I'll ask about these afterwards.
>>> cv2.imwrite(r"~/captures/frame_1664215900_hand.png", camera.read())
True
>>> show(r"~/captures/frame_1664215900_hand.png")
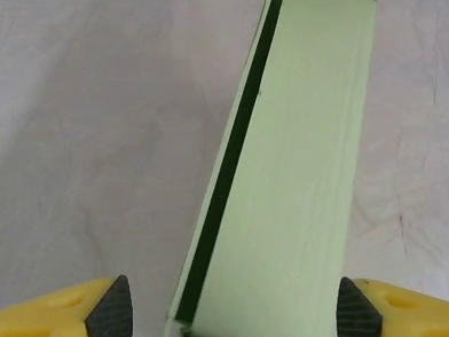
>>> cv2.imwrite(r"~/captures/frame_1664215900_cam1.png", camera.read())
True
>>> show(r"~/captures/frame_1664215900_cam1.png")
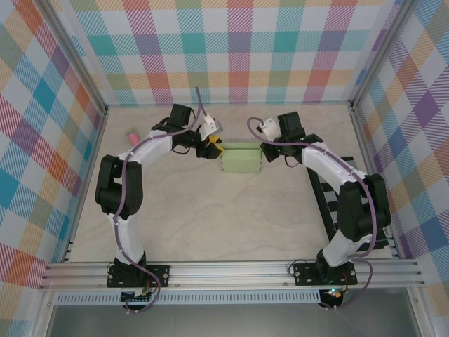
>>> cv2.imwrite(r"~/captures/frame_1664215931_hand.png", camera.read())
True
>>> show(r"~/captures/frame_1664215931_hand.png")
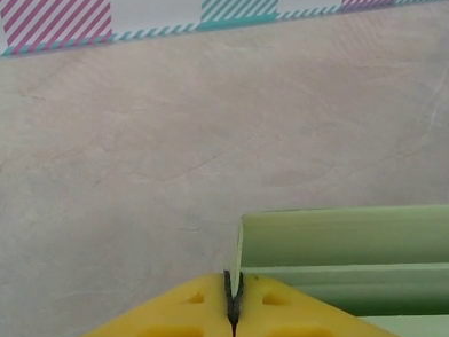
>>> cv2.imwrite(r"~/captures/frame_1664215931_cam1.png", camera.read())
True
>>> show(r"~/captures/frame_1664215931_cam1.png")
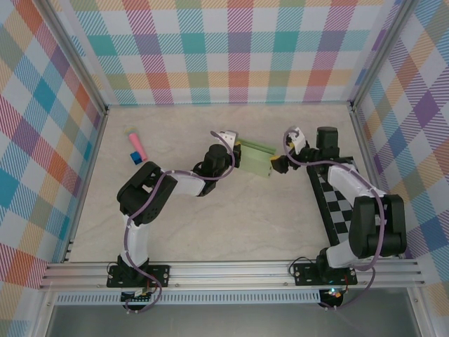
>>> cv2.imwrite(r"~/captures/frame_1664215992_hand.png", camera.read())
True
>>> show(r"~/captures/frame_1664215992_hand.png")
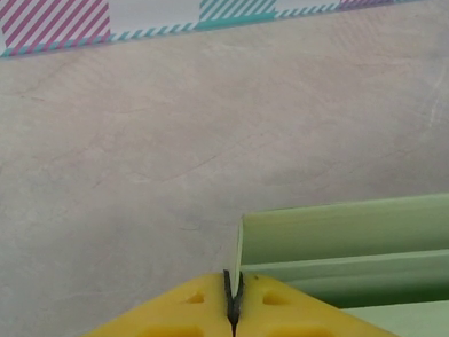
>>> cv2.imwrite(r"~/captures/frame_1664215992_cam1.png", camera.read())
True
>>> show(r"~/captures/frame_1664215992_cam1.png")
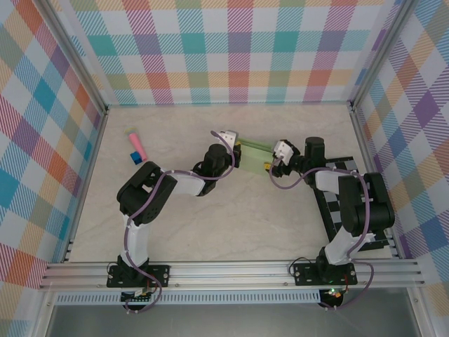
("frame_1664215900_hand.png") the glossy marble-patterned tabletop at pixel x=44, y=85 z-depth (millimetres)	278
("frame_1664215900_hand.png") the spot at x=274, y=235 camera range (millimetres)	134
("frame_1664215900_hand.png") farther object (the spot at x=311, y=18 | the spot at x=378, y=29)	spot at x=378, y=29
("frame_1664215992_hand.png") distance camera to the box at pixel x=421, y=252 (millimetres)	107
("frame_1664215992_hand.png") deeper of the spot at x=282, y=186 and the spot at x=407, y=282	spot at x=282, y=186
